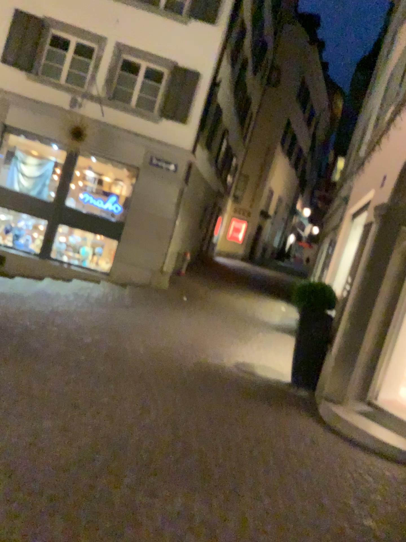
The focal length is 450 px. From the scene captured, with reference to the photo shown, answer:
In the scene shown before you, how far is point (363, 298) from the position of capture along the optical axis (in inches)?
196

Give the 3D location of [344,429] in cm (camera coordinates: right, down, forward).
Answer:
(141, 163, 450)

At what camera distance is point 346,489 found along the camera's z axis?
3.16 metres

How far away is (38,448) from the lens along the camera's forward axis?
2.66 metres

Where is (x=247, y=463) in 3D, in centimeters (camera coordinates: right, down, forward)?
(32, 139, 319)

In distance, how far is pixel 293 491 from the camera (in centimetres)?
291

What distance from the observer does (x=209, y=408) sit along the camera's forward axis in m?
4.22

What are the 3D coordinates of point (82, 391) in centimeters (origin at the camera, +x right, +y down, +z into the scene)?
(-102, 107, 385)

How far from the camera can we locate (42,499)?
2.15 meters

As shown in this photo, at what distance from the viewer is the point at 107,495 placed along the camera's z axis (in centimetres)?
234

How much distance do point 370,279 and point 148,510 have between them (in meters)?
3.51

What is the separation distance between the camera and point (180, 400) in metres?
4.26

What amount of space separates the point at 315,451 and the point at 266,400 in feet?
3.89

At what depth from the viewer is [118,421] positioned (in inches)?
134

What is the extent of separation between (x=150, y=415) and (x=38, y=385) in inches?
38.0
